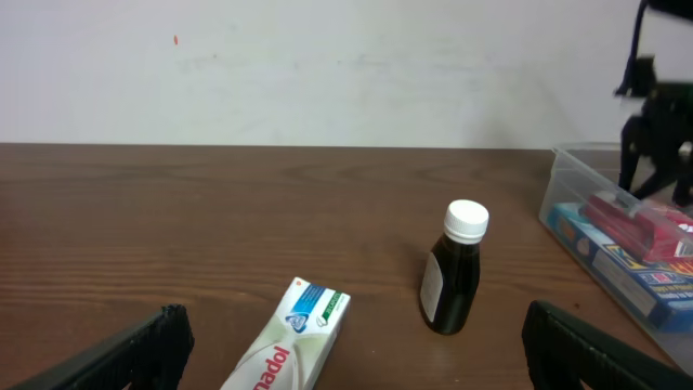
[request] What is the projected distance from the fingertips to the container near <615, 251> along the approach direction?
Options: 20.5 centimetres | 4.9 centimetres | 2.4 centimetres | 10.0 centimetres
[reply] 20.5 centimetres
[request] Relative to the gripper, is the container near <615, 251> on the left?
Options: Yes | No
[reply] No
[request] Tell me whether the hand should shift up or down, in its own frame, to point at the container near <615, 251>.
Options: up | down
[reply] down
